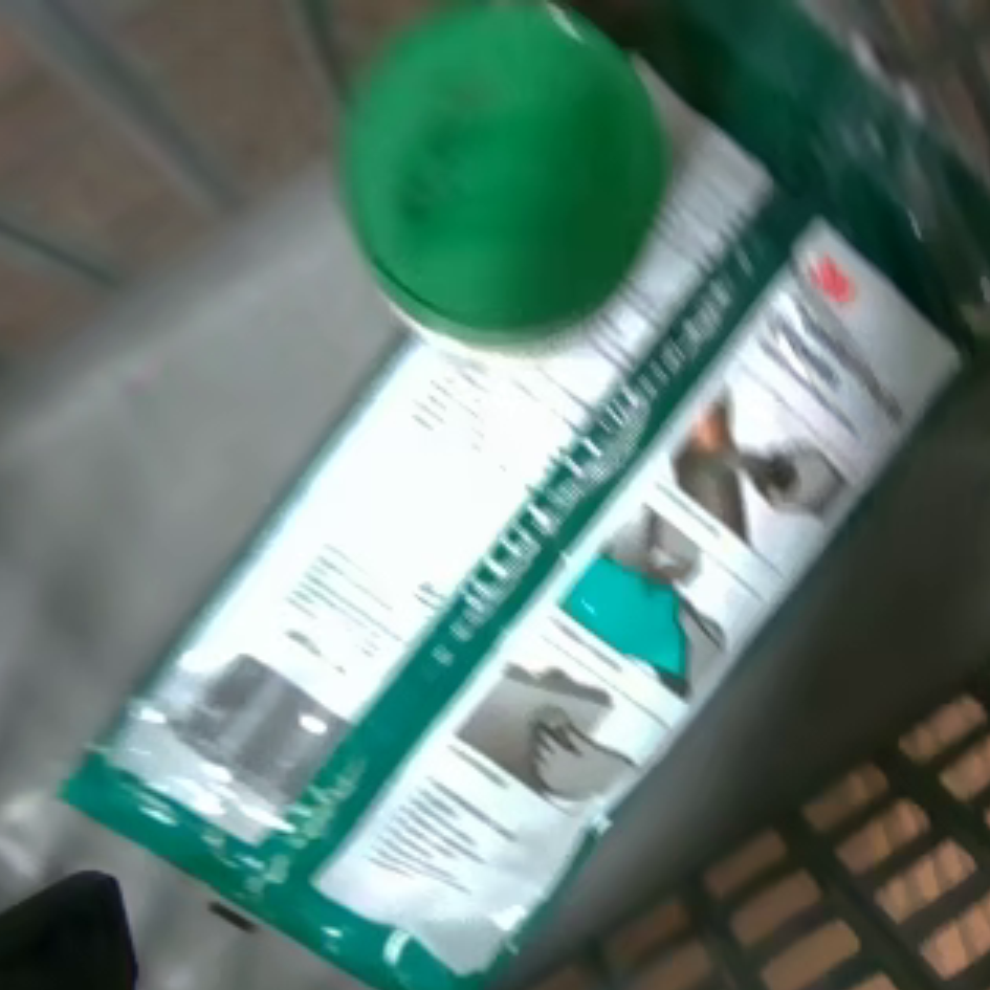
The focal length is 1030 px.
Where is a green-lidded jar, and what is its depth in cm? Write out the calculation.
Location: (504, 158)
Edge pixels: (352, 223), (659, 120)
Size in pixels = √((659 − 352)² + (223 − 120)²) = 324 px
Actual size ≈ 6.4 cm
Depth = focal length × actual size / size in pixels = 1030 × 6.4 / 324 = 20.3 cm
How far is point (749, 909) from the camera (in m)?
0.29
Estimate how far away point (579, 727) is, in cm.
30.3
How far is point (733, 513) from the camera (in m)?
0.30
